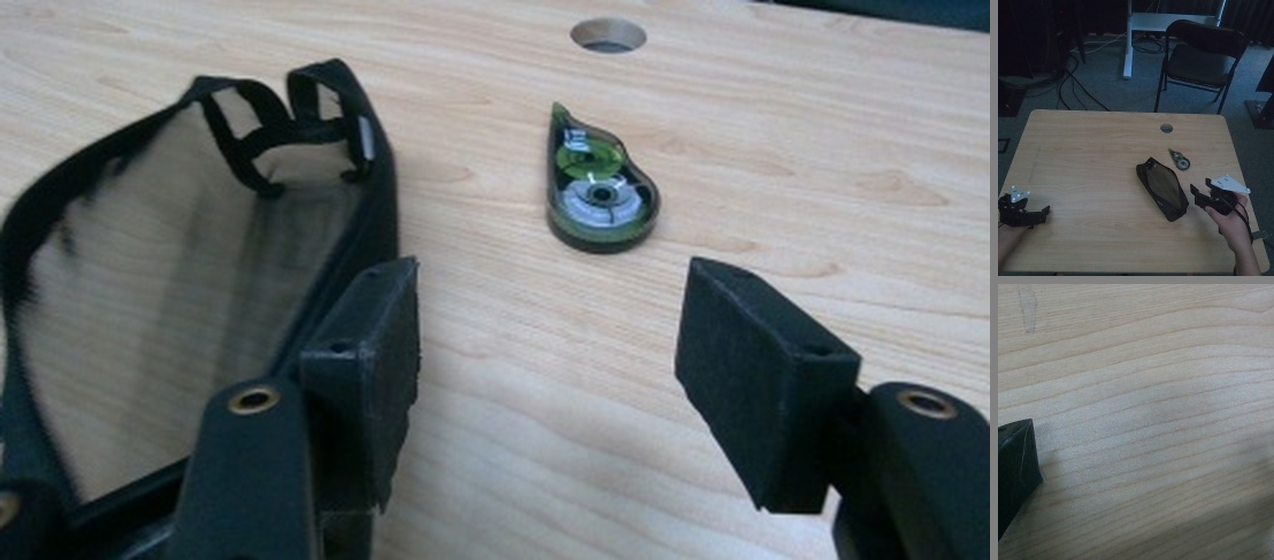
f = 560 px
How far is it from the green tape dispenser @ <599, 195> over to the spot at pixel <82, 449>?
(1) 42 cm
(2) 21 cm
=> (2)
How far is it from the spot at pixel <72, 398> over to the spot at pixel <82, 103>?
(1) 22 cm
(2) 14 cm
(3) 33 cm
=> (1)
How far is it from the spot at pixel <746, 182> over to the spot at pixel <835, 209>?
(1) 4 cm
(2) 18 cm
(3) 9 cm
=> (1)
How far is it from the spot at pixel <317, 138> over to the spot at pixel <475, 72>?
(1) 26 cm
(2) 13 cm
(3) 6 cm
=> (2)
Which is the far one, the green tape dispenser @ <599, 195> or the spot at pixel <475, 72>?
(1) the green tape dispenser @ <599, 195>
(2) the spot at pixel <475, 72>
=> (2)
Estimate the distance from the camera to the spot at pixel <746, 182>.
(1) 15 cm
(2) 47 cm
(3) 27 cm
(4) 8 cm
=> (3)
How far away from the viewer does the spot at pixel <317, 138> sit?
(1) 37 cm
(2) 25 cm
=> (2)
